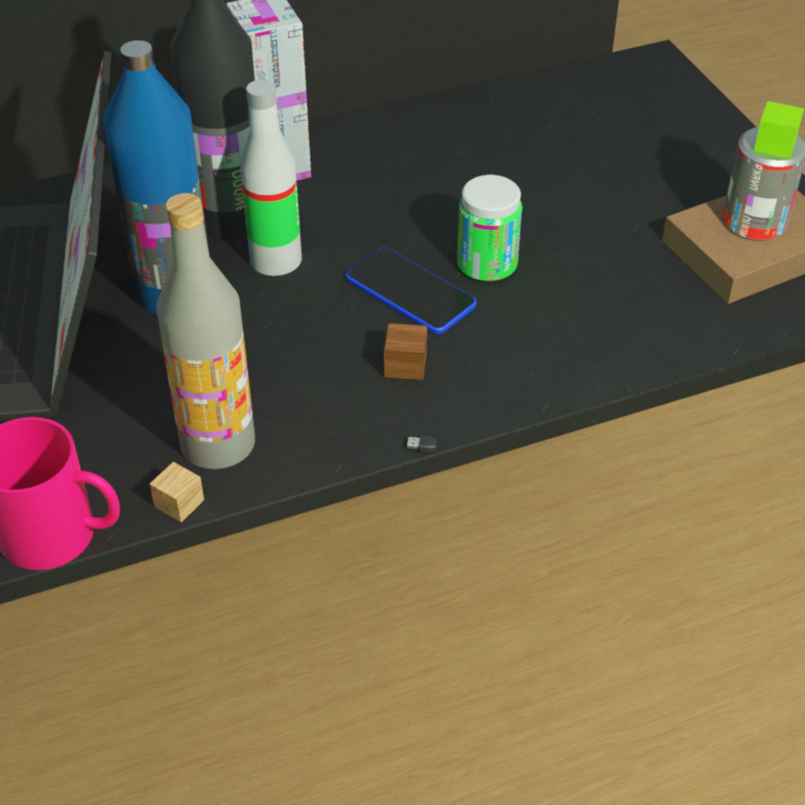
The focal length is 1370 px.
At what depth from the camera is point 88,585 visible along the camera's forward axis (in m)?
2.32

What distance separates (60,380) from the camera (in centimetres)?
137.5

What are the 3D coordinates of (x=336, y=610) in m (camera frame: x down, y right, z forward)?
(0.348, -0.110, 2.281)

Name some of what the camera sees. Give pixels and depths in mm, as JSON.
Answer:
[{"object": "can", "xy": [762, 189], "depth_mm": 1500}, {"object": "mug", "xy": [51, 506], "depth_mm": 1223}]

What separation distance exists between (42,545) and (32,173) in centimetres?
78.9

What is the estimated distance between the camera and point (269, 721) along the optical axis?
2135 millimetres

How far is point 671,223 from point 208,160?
53.6 centimetres

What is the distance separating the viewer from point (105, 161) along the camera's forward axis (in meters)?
1.91

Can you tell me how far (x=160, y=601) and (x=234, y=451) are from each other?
1011mm

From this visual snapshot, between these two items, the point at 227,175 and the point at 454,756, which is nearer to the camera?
the point at 227,175

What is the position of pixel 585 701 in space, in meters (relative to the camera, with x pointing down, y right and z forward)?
(0.473, 0.290, 2.160)

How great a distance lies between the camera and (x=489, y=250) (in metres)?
1.52

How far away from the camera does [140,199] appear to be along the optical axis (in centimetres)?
140.5

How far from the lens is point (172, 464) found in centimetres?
132.1

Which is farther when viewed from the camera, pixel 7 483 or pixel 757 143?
pixel 757 143

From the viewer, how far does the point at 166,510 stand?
1.32 m

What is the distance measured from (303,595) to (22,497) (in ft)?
3.74

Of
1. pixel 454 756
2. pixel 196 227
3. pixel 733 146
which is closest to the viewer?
pixel 196 227
